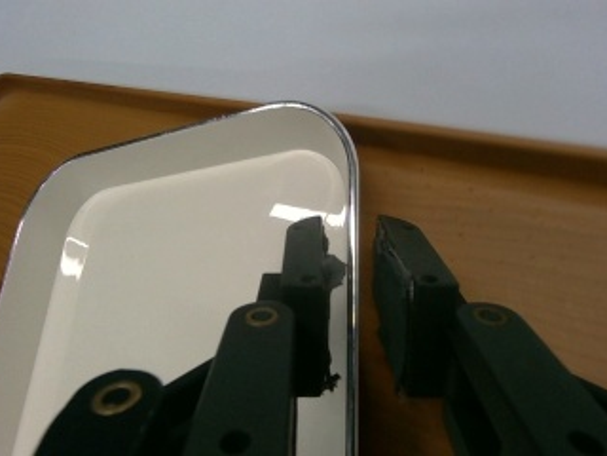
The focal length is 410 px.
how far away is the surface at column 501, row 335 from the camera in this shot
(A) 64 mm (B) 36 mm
A

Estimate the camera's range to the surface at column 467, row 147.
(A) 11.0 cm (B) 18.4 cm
A

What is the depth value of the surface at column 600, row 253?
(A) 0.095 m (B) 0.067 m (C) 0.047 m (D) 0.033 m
A

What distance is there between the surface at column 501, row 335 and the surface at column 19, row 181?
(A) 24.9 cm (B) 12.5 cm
A

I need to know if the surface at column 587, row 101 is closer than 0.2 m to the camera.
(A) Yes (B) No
A

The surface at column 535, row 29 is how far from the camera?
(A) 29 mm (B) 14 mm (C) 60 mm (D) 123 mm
D

